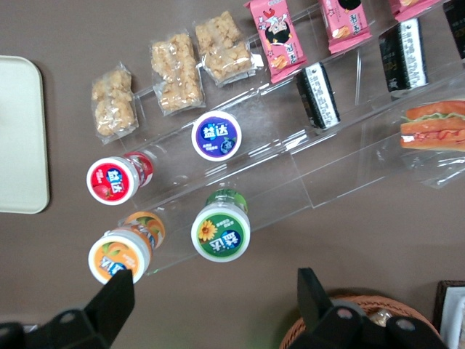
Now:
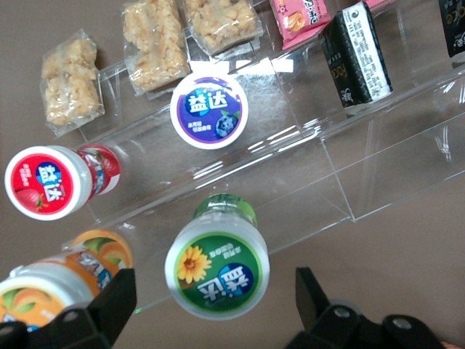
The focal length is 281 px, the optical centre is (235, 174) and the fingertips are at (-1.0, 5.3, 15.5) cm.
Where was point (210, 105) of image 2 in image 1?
[217, 133]
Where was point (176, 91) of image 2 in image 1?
[195, 124]
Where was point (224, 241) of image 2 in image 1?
[224, 217]
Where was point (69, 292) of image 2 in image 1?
[137, 245]
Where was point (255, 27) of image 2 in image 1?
[250, 64]
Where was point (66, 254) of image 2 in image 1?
[130, 225]
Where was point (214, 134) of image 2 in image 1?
[219, 151]
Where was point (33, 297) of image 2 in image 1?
[118, 247]
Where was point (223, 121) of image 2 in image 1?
[225, 144]
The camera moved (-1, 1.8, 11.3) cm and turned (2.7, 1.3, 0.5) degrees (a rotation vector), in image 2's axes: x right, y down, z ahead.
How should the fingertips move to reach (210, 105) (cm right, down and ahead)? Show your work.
Same point in image 1: (217, 133)
Lens distortion: small
With the camera's turn undone = (217, 133) rotated by (-2.7, -1.3, -0.5) degrees = (210, 147)
Parallax in y = 147 - 105 = 42 px
Pixels from centre = 147 - 174 = -27 px
Depth = (focal length * move down - pixels from centre * move ahead) / parallax = (281 * 1.8 - (-27) * 11.3) / 42 = (505.8 - (-305.1)) / 42 = 810.9 / 42 = 19.3 cm
Right of the camera = (x - centre x) * depth / focal length = (210 - 235) * 19.3 / 281 = -1.7 cm
Down from the camera = (y - centre y) * depth / focal length = (105 - 174) * 19.3 / 281 = -4.7 cm
From the fingertips = (right, down, depth) - fingertips = (-1.7, -4.7, 19.3) - (-1.0, 5.3, 15.5) = (-0.7, -10.0, 3.8) cm
Between the fingers? no
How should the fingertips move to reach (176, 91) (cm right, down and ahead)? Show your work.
Same point in image 1: (195, 124)
Lens distortion: small
With the camera's turn undone = (195, 124) rotated by (-2.7, -1.3, -0.5) degrees = (188, 138)
Parallax in y = 138 - 91 = 47 px
Pixels from centre = 138 - 174 = -36 px
Depth = (focal length * move down - pixels from centre * move ahead) / parallax = (281 * 1.8 - (-36) * 11.3) / 47 = (505.8 - (-406.8)) / 47 = 912.6 / 47 = 19.4 cm
Right of the camera = (x - centre x) * depth / focal length = (176 - 235) * 19.4 / 281 = -4.1 cm
Down from the camera = (y - centre y) * depth / focal length = (91 - 174) * 19.4 / 281 = -5.7 cm
From the fingertips = (right, down, depth) - fingertips = (-4.1, -5.7, 19.4) - (-1.0, 5.3, 15.5) = (-3.1, -11.0, 3.9) cm
Between the fingers? no
